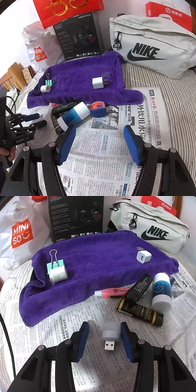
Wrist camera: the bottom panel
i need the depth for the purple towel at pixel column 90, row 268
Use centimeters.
19.5

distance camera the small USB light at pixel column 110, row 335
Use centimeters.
9.3

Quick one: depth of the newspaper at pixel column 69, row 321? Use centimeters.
13.1

